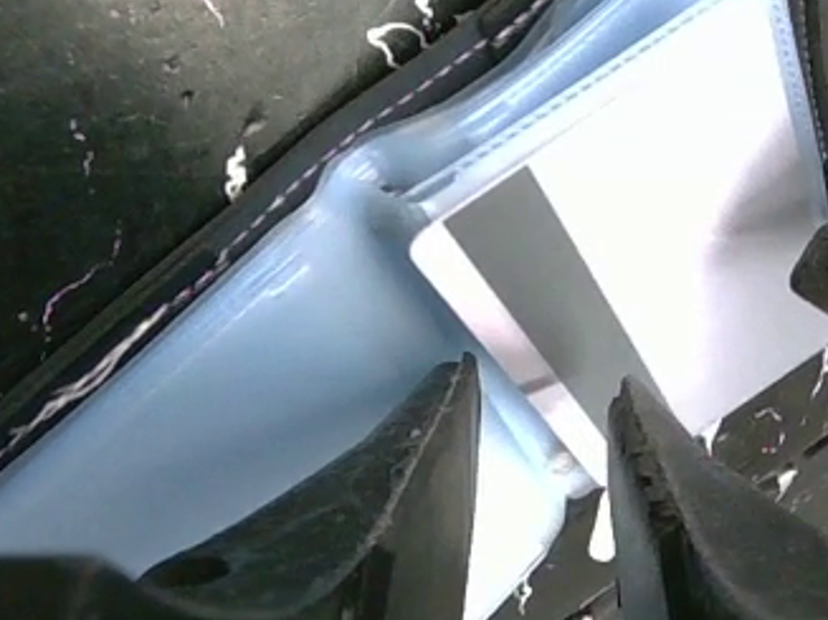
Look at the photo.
the open card holder located at [216, 413] offset left or right:
Left 4.1 cm.
